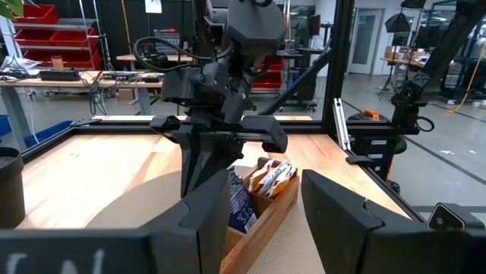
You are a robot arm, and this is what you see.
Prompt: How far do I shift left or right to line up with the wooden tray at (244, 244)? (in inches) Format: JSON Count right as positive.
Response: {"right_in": -0.5}

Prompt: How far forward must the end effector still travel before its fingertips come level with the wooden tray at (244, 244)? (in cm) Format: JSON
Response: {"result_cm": 11.2}

